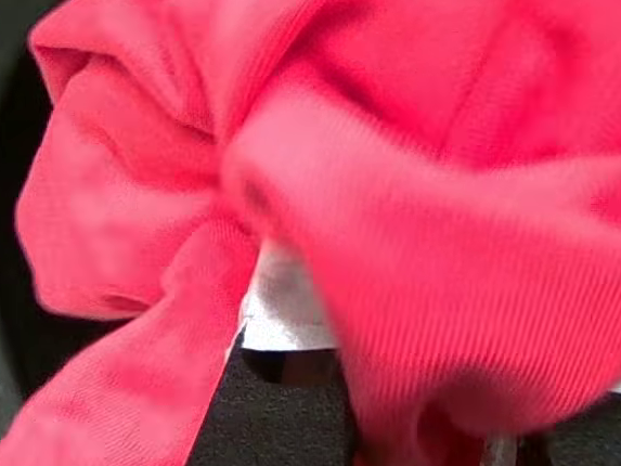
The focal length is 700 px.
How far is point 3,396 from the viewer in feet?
1.303

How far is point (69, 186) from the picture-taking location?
0.139 m

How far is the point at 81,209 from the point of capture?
0.449ft

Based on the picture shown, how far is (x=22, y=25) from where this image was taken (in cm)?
24.2

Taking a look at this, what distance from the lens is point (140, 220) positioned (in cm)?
12.9

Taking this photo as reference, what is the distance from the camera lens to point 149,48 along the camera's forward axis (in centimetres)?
11.7
